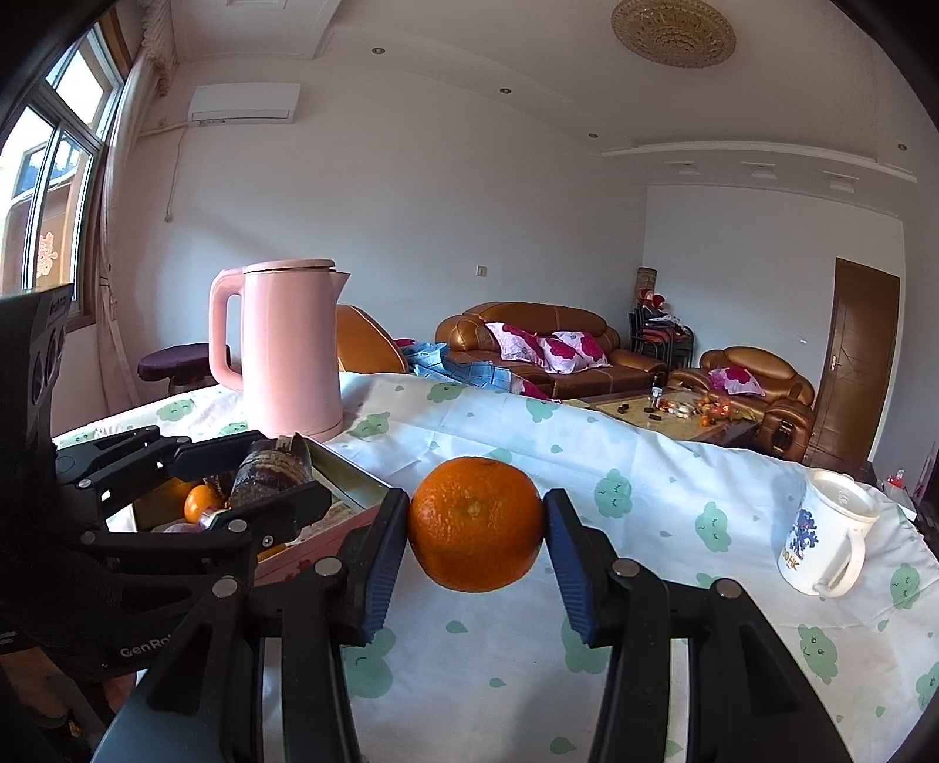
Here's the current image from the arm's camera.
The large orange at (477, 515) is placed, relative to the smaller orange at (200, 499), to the right in this shot.
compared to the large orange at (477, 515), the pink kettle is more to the left in this shot.
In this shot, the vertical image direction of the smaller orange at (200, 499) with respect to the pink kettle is down.
